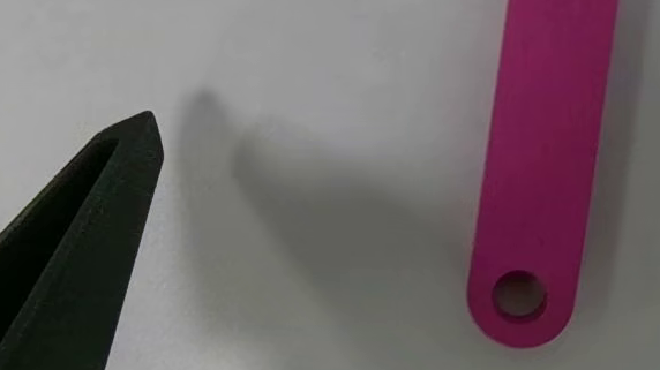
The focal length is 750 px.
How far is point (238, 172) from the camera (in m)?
0.14
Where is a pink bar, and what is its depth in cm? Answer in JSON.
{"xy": [538, 38], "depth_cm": 12.2}
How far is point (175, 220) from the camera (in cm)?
14.0
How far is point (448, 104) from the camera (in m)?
0.13
